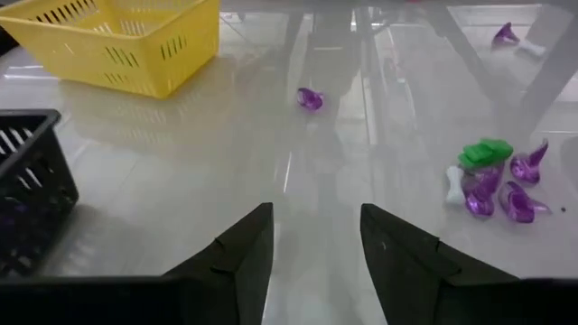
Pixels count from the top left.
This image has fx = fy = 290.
- side-to-side offset of the purple cone at column 525, row 163 from fingertips
Give it in inches.
- Right 5.0in
- side-to-side offset of the tiny green trinket at column 482, row 154 from fingertips
Give it in inches.
- Right 3.8in
- side-to-side offset of the black basket at column 39, row 192 from fingertips
Give it in inches.
- Left 5.0in
- side-to-side offset of the yellow basket at column 129, row 45 from fingertips
Give it in inches.
- Left 4.7in
